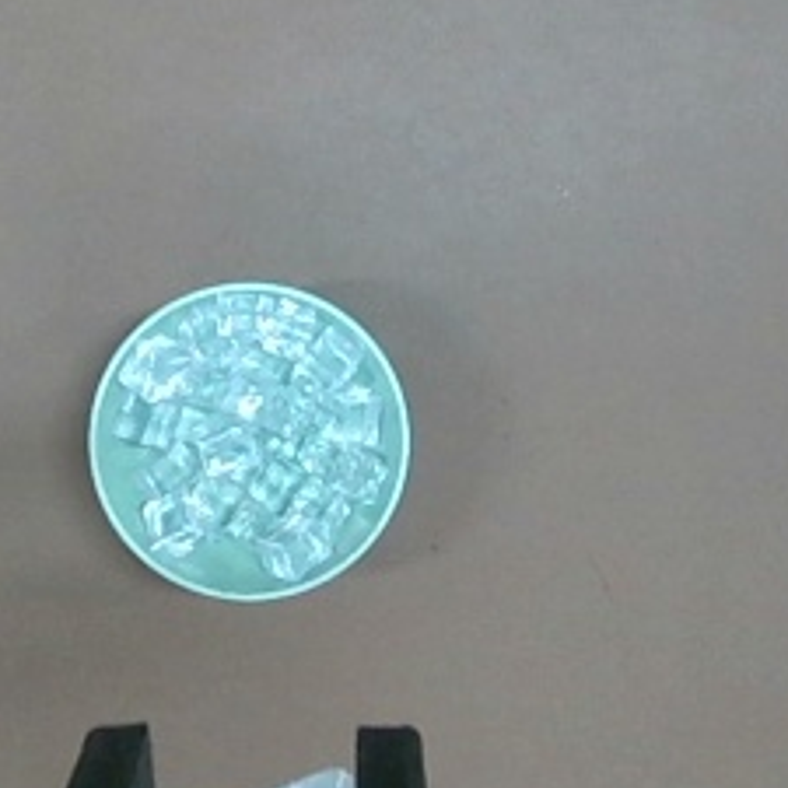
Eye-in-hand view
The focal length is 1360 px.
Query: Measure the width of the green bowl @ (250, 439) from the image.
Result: 5.4 inches
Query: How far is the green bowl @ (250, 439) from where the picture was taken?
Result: 23.4 inches
